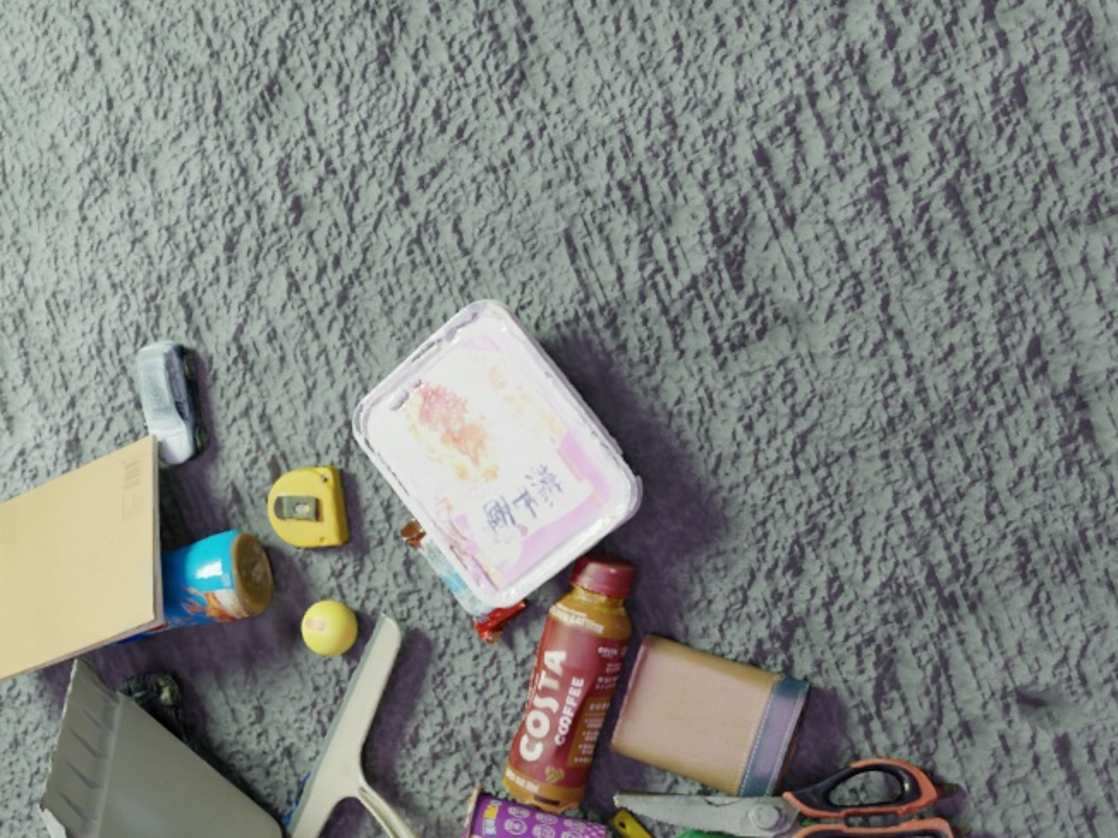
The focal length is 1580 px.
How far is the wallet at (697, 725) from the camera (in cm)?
105.2
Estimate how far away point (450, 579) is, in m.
1.085
